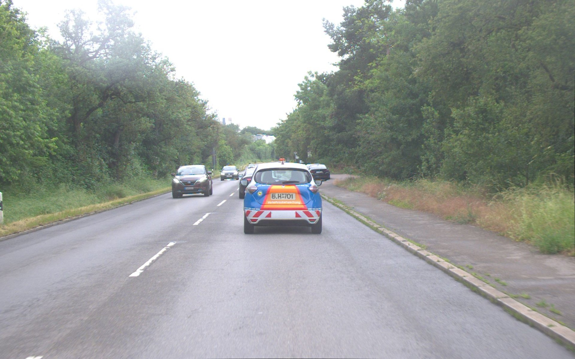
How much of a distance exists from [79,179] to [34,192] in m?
8.92

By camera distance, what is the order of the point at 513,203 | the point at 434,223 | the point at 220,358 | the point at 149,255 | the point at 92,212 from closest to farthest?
the point at 220,358 < the point at 149,255 < the point at 513,203 < the point at 434,223 < the point at 92,212

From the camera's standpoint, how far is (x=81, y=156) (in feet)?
174

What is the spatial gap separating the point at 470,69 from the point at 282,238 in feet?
20.8

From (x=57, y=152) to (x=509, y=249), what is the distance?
3139 centimetres

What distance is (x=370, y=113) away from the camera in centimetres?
5804

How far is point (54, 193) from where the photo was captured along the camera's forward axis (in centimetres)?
4330

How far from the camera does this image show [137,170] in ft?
214

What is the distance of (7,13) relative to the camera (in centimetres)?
4167

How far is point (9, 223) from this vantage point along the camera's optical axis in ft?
85.4

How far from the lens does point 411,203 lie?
32631 mm

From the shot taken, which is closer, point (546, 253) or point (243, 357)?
point (243, 357)

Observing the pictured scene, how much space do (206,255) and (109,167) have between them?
43.2 m

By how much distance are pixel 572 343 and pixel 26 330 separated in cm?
500

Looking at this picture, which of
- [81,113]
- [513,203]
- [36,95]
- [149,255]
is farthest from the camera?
[81,113]

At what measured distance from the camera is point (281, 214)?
21.1 m

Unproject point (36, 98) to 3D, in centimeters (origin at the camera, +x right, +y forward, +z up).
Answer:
(-1077, 4436, 332)

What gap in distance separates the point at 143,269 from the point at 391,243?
6.12 meters

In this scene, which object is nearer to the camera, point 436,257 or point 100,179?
point 436,257

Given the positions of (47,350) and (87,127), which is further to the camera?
(87,127)

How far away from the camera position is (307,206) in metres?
21.2

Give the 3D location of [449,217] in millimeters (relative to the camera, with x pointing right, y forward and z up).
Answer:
(4111, 25712, -1032)

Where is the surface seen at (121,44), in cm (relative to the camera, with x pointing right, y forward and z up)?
(-889, 5568, 708)
